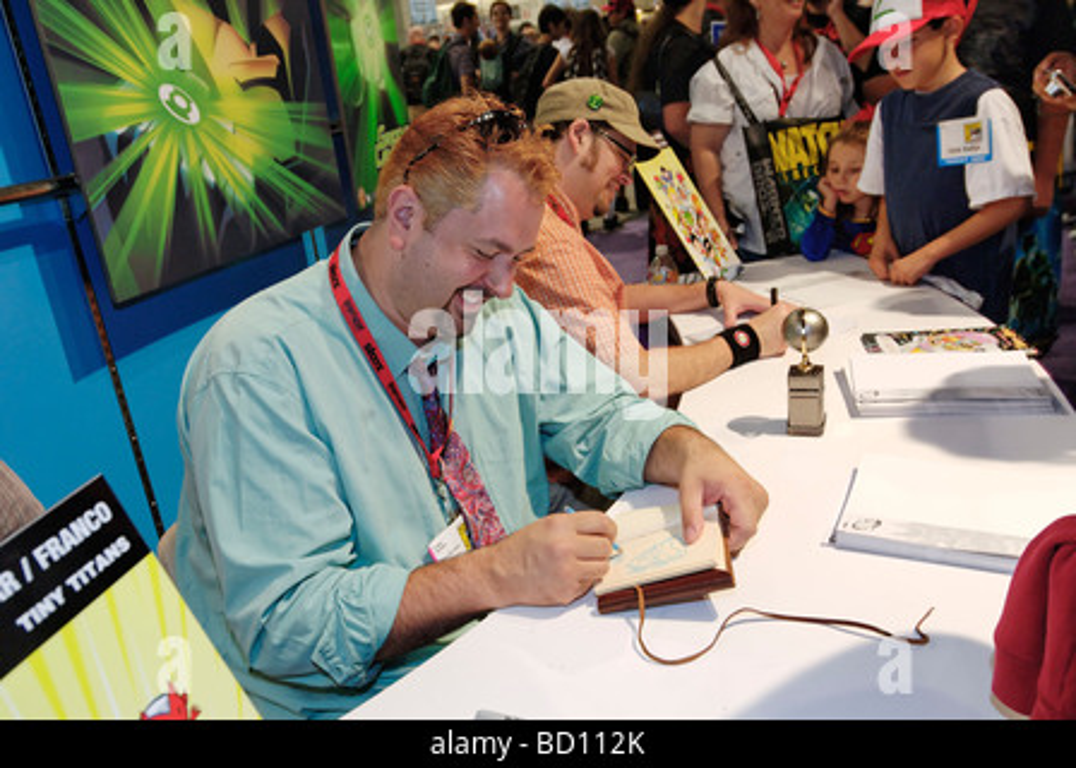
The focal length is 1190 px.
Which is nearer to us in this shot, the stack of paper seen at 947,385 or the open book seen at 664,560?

the open book

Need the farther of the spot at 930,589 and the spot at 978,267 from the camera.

the spot at 978,267

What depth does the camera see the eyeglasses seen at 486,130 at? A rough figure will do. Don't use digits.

one hundred fifty-two centimetres

